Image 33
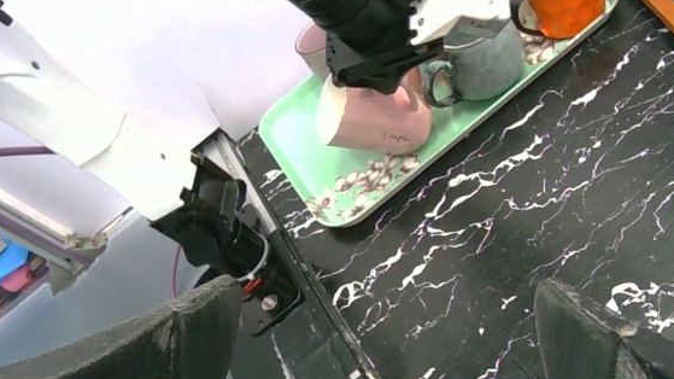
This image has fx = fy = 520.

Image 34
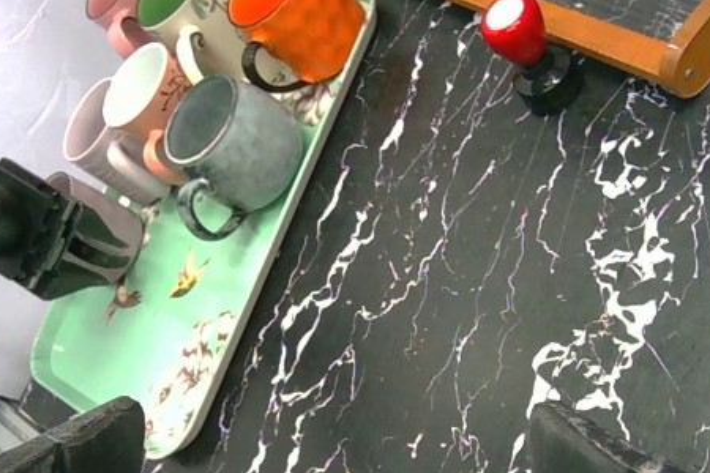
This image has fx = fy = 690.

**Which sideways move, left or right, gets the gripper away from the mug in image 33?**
Left.

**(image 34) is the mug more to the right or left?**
Left.

